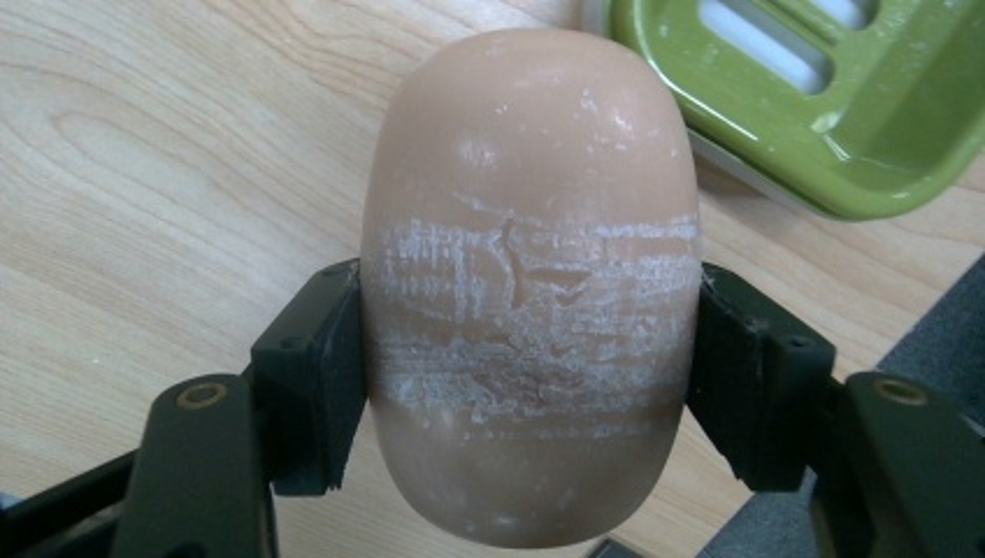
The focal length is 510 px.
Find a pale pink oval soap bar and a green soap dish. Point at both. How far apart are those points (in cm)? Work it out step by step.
Pale pink oval soap bar: pixel (530, 261), depth ≈ 6.9 cm
Green soap dish: pixel (830, 87), depth ≈ 13.4 cm
Gap across the image ≈ 9.8 cm
Depth gap = 13.4 - 6.9 = 6.5 cm
Distance = √(gap across the image² + depth gap²) = √(9.8² + 6.5²) = 11.8 cm
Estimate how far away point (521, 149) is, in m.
0.067
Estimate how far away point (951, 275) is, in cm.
16.3
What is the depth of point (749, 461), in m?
0.074
